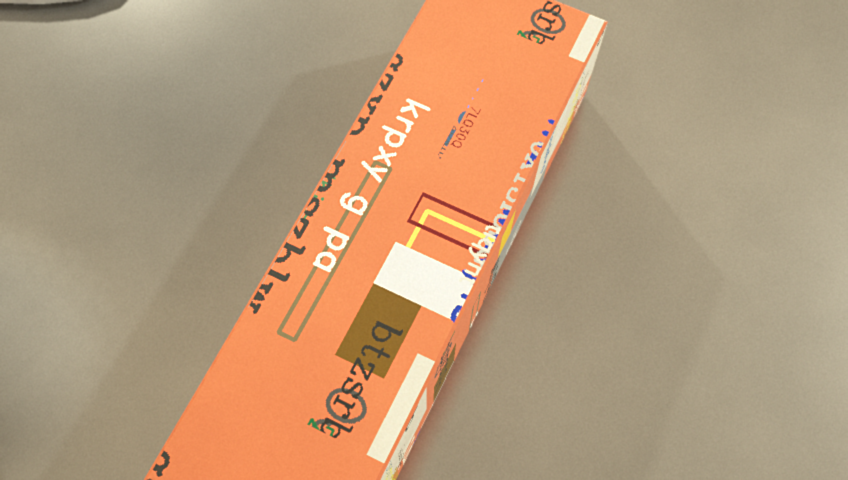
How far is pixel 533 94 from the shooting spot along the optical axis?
240 mm

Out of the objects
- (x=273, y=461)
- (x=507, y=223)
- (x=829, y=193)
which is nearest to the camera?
(x=273, y=461)

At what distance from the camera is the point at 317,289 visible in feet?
0.723

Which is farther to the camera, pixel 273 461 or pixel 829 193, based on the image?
pixel 829 193

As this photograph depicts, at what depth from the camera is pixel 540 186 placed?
27.4cm

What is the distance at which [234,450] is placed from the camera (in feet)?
0.678

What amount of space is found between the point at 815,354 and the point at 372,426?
0.128 m

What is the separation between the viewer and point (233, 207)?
27.1 cm

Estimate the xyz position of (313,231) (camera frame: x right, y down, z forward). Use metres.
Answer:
(-0.027, -0.002, 0.226)

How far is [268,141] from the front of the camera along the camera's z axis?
279mm

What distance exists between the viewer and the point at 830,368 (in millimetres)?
253

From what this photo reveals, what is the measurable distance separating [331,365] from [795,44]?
18.2cm

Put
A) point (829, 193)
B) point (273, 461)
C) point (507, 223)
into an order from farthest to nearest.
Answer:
point (829, 193), point (507, 223), point (273, 461)

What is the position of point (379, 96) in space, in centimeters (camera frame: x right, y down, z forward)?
(-1.1, -3.7, 24.0)

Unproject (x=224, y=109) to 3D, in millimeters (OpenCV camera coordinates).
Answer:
(-61, -40, 283)

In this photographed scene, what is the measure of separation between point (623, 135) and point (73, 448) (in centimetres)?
17.9

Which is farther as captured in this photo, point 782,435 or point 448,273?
point 782,435

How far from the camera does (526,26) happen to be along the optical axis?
248 millimetres

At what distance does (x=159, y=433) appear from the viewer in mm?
247

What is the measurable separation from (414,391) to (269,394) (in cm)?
3.3

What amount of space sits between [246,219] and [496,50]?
87mm

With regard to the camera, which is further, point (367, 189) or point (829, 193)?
point (829, 193)

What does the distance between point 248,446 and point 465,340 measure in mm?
73
